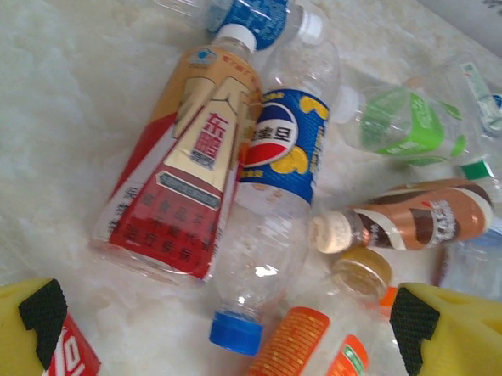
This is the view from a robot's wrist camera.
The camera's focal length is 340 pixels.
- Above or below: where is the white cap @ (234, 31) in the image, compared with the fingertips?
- Above
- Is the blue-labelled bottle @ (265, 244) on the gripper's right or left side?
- Right
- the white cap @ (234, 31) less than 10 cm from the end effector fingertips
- Nope
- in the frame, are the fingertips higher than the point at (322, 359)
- Yep
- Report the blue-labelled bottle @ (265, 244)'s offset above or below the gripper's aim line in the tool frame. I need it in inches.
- Down by 2.3 in
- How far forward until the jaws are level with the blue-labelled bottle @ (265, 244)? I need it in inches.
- 4.0 in
